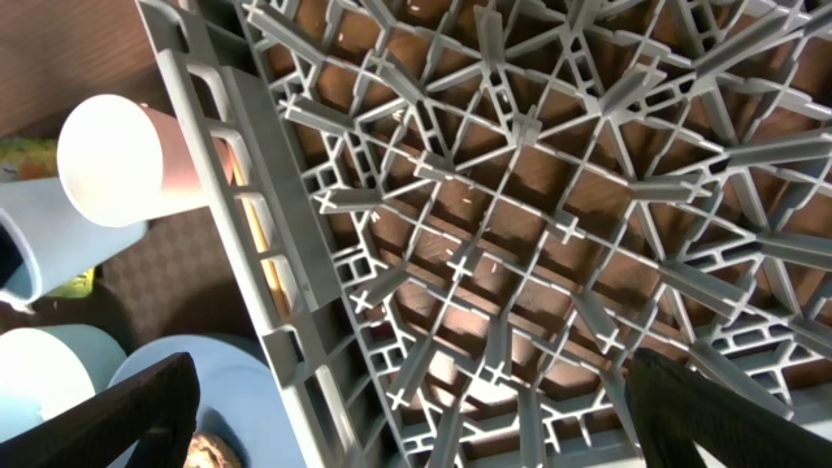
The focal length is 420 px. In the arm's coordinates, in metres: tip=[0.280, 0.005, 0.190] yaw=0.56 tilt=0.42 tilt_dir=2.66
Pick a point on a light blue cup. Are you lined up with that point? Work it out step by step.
Light blue cup: pixel (65, 245)
Going straight down, the gripper lands at: (475, 270)
Gap right in the image ≈ -0.251 m
Gap up in the image ≈ 0.016 m
Image right, in the arm's axes = (cos(yaw), sin(yaw)) = (cos(0.56), sin(0.56)) = (0.847, 0.531)
Image up, in the arm's axes = (-sin(yaw), cos(yaw)) = (-0.531, 0.847)
Move = gap right · image right + gap up · image up = -0.251 · (0.847, 0.531) + 0.016 · (-0.531, 0.847) = (-0.221, -0.120) m
Target = tip + move = (0.280, 0.005) + (-0.221, -0.120) = (0.059, -0.115) m
Length of the move = √((-0.221)² + (-0.120)²) = 0.251 m
Lined up (within 0.02 m)? 0.251 ≥ 0.02, so no
